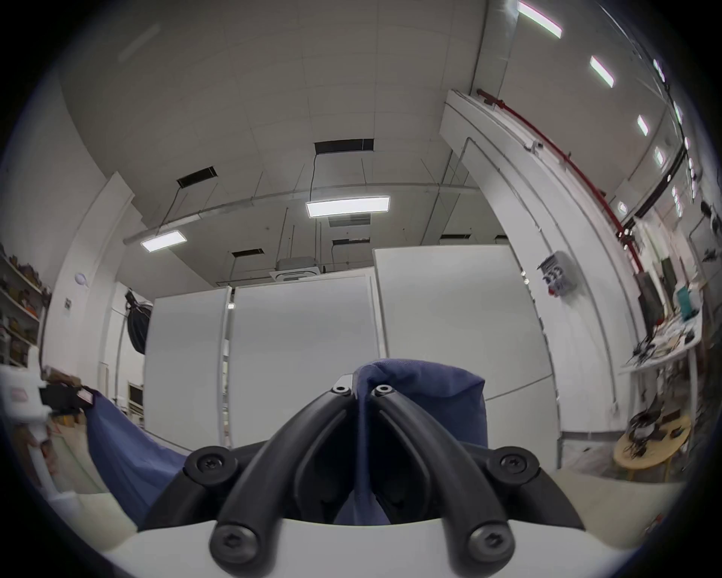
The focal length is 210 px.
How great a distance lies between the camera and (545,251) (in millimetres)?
1663

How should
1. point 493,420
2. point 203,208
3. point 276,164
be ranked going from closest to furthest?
1. point 493,420
2. point 276,164
3. point 203,208

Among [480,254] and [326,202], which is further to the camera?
[326,202]

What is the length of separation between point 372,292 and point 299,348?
0.576 m

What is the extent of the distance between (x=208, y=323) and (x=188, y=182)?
497.6 cm

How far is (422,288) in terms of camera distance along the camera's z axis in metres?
1.357

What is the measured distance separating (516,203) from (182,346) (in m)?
3.619

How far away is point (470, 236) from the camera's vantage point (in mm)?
6956

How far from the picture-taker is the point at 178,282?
19.930 feet

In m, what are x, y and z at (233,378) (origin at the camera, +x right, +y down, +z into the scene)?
(-0.814, 0.568, 1.133)

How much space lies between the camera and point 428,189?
150.61 inches

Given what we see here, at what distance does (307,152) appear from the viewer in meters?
3.864

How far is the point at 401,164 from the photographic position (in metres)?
4.356

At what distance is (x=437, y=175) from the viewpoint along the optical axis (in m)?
4.650

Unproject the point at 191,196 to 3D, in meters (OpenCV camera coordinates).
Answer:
(-4.466, -2.442, 4.130)

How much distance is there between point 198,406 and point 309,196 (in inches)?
147.52

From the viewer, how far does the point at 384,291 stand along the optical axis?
1355mm

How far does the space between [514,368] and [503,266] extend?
2.535 feet

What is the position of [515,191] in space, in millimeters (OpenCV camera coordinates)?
(1863, -1186, 1966)

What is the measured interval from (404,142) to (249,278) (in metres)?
7.224

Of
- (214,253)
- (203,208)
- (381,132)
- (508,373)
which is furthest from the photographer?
(214,253)

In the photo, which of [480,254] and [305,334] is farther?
[480,254]

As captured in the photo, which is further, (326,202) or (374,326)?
(326,202)
